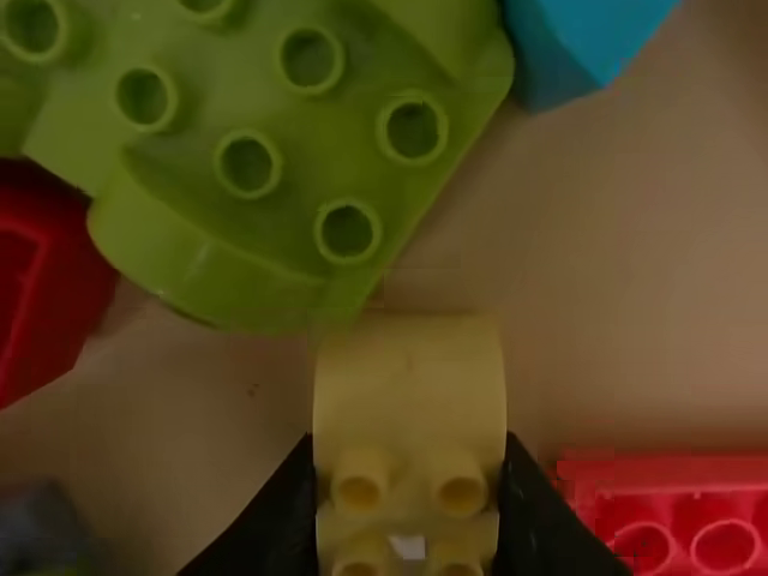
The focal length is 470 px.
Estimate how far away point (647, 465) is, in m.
0.092
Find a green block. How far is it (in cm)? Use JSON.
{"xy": [262, 149], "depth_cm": 6.1}
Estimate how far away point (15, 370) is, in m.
0.073
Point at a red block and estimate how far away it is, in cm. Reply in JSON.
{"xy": [57, 282], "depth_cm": 7.3}
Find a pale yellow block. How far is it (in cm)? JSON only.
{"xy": [412, 390], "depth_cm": 7.5}
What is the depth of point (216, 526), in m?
0.106
